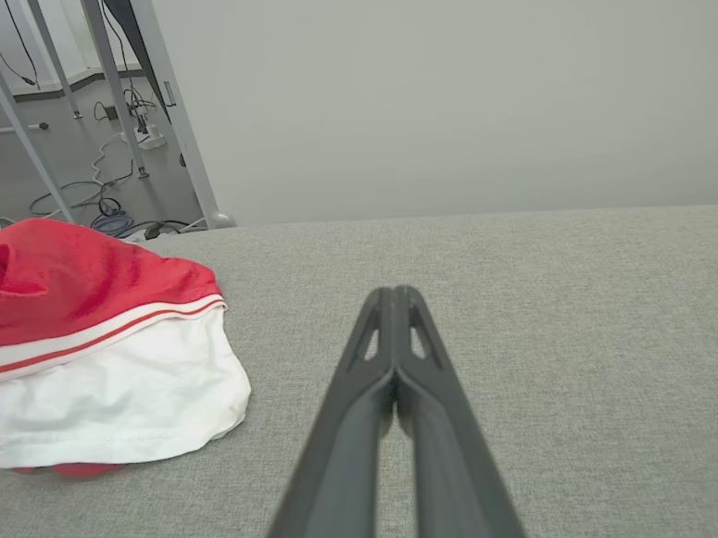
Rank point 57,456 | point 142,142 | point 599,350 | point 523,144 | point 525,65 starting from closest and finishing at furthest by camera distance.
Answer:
point 57,456 < point 599,350 < point 525,65 < point 523,144 < point 142,142

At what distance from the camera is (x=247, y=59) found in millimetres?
609

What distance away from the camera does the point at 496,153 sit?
64.2 centimetres

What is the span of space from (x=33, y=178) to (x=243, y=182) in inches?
57.36

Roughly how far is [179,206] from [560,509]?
1.38 m

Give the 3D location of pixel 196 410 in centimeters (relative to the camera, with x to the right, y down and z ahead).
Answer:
(-9.7, 8.5, 27.3)

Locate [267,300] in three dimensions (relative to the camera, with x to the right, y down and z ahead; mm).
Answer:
(-73, 25, 365)

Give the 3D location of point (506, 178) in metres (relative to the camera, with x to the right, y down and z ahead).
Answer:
(0.218, -0.135, 0.663)

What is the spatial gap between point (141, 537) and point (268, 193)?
1.874 ft

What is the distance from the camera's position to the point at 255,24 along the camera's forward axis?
580 millimetres

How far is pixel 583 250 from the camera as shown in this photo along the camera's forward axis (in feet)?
1.22

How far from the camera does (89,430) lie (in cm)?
25.3

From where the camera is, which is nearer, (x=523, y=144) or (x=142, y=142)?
(x=523, y=144)

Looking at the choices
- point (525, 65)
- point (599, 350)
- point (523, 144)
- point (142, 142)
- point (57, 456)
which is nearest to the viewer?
point (57, 456)

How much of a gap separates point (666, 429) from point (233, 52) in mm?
625

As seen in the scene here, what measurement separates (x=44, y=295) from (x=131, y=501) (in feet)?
0.41

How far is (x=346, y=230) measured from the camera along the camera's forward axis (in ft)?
1.51

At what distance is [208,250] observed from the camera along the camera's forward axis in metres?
0.45

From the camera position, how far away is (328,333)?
0.32 meters

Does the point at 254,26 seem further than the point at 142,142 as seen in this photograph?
No

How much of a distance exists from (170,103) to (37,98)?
2.71 metres

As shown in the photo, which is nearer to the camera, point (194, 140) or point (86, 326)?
point (86, 326)

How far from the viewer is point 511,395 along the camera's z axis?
0.26m
